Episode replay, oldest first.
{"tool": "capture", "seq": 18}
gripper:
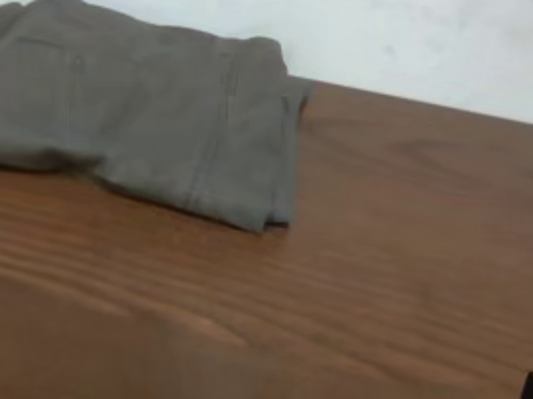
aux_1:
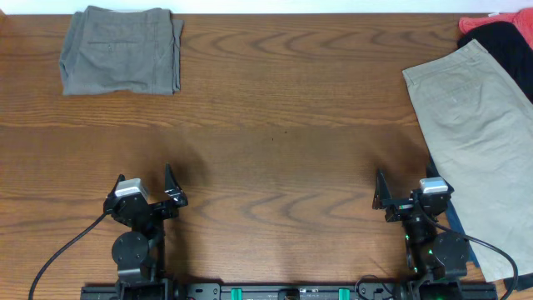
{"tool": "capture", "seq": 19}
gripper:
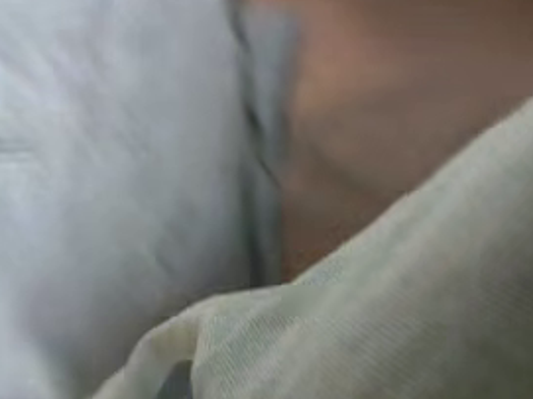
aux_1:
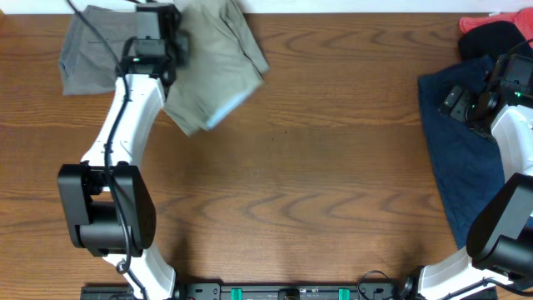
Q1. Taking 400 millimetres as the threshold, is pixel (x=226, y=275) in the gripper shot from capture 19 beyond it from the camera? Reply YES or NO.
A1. NO

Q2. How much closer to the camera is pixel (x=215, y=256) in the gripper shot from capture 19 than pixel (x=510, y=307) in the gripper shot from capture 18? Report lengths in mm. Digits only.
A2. 125

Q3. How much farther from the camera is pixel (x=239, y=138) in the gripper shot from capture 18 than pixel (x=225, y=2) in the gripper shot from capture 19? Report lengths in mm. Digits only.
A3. 156

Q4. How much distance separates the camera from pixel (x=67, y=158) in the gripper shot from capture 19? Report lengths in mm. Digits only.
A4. 276

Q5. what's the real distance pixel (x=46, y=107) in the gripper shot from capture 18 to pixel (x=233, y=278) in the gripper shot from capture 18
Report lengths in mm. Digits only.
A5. 183

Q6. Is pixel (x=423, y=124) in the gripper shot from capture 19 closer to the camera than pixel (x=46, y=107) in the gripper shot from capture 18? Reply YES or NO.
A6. YES

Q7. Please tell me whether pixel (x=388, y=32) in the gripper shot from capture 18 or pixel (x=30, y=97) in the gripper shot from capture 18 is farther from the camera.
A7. pixel (x=388, y=32) in the gripper shot from capture 18

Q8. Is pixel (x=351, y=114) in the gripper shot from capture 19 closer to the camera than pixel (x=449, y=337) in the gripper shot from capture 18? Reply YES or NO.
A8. YES

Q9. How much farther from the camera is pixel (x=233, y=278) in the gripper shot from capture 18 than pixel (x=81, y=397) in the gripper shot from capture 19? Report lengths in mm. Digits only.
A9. 113

